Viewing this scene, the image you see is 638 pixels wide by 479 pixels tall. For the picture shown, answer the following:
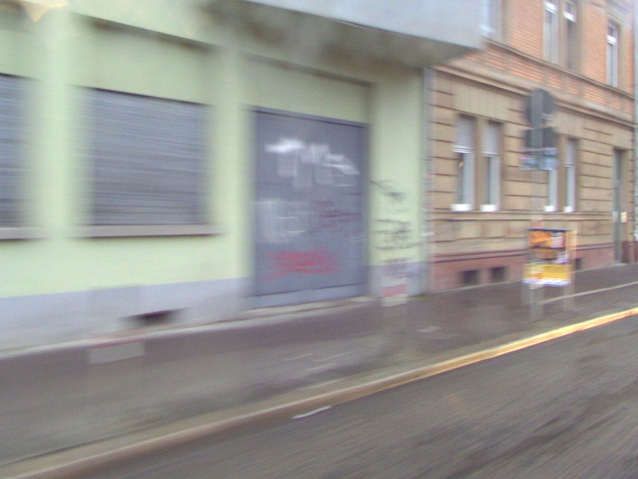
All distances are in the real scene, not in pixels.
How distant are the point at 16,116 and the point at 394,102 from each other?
19.9ft

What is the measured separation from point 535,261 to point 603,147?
9.18m

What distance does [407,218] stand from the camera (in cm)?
1007

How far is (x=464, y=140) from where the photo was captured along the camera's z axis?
1156cm

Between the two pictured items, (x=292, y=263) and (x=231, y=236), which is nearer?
(x=231, y=236)

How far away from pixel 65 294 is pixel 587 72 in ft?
46.0

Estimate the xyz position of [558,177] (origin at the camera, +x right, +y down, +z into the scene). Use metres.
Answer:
(5.85, -1.47, 14.00)

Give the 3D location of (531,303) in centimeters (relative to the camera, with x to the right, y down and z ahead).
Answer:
(342, 99, 928)

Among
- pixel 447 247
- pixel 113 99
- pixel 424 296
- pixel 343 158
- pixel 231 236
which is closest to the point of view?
pixel 113 99

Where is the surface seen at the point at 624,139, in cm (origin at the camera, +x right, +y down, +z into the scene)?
(896, -281, 1677)

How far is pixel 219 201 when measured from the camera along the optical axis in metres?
7.41

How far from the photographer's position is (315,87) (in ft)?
28.4

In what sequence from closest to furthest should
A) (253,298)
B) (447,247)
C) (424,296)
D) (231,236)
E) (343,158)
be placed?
(231,236), (253,298), (343,158), (424,296), (447,247)

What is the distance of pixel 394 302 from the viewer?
30.5 ft

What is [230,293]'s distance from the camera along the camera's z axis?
24.8 ft

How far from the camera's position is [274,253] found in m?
8.25

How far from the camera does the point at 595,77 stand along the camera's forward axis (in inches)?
595

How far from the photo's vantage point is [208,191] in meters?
7.50

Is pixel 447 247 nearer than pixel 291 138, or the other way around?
pixel 291 138

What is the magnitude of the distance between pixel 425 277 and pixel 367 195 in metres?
1.98

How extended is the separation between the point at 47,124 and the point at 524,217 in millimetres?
10345

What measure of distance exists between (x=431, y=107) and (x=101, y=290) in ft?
21.9

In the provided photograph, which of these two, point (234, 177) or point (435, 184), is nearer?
point (234, 177)
